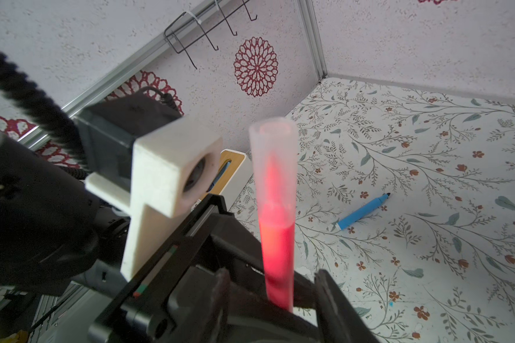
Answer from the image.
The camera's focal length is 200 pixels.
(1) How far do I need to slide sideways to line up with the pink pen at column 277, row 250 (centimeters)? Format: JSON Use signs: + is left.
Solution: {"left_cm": -0.3}
